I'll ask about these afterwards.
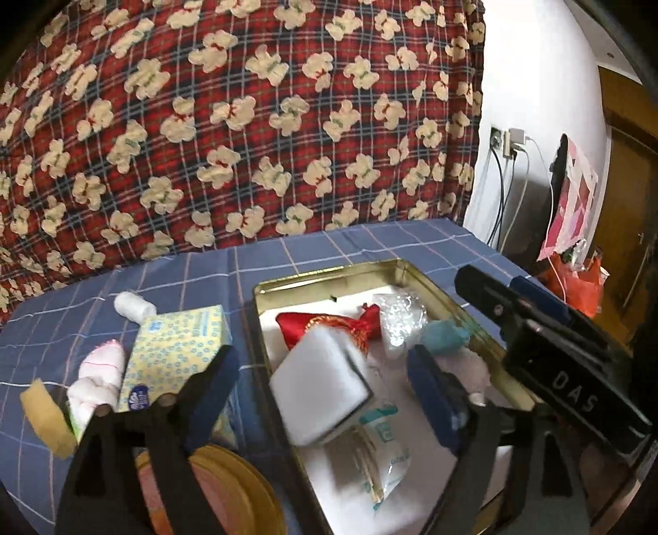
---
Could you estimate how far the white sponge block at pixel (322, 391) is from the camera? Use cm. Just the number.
13.2
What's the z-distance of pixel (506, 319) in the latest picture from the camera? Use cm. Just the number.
9.4
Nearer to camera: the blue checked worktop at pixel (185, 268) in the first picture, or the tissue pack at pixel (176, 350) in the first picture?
tissue pack
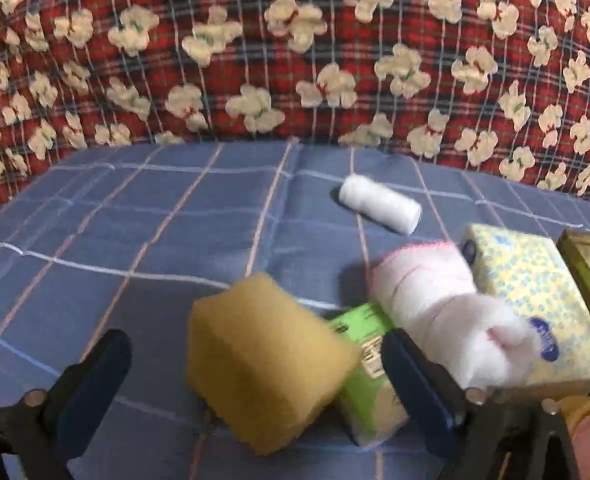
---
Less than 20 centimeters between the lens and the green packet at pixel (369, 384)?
yes
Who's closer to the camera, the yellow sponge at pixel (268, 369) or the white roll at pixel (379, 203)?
yellow sponge
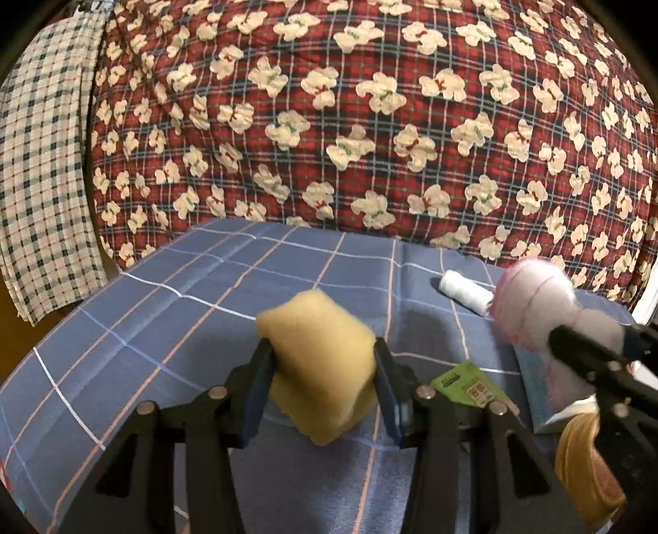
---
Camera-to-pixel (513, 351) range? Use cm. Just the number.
21.6
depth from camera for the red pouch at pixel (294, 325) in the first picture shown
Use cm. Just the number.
20.6
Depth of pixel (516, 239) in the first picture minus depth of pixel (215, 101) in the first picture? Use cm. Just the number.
43.7
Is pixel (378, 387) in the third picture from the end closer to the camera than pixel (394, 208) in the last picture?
yes
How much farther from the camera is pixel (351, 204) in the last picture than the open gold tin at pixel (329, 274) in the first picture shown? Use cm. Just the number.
12.3
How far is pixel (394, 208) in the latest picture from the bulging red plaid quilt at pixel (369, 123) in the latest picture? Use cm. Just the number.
14.9
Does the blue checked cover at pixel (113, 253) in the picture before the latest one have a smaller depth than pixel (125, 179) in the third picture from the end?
yes
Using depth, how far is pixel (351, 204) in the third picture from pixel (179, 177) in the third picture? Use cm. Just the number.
40.7
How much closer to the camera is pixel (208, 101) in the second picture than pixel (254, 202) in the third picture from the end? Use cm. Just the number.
6.5
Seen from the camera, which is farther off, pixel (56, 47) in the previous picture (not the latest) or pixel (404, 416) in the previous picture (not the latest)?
pixel (56, 47) in the previous picture (not the latest)
